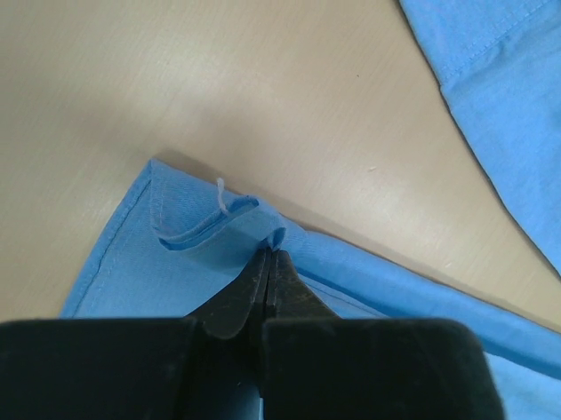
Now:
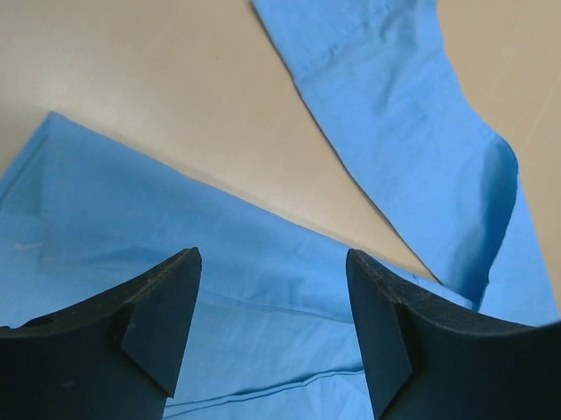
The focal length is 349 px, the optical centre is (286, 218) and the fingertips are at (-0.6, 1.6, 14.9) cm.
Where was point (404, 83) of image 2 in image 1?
out of view
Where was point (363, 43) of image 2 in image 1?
[553, 27]
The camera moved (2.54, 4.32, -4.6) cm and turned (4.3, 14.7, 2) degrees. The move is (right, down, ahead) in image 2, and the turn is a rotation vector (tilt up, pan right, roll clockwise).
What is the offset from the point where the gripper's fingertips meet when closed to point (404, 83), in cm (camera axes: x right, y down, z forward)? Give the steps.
In image 1: out of view, so can't triangulate
Depth ~ 28.3 cm
Right of the camera ~ 9.7 cm
Down from the camera ~ -11.1 cm
From the fingertips = (right, down, depth) - fingertips = (9.7, -11.1, 28.3) - (-0.6, 1.6, 14.9) = (10.3, -12.7, 13.4) cm
Would the fingertips close on that exact spot? no
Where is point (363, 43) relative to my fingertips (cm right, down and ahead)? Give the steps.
In image 1: (553, 27)
Lens distortion: small
Without the rotation = (553, 27) rotated by (-4.3, -14.7, -2) degrees = (421, 76)
Parallax in x = 421 - 363 = 58 px
Pixels from centre = 421 - 286 = 135 px
Depth = (focal length * move right - pixels from centre * move ahead) / parallax = (349 * 2.54 - 135 * (-4.6)) / 58 = (886.46 - (-621)) / 58 = 1507.46 / 58 = 26.0 cm
Right of the camera ~ 5.8 cm
Down from the camera ~ -13.2 cm
From the fingertips = (right, down, depth) - fingertips = (5.8, -13.2, 26.0) - (-0.6, 1.6, 14.9) = (6.4, -14.8, 11.1) cm
Would the fingertips close on that exact spot? no
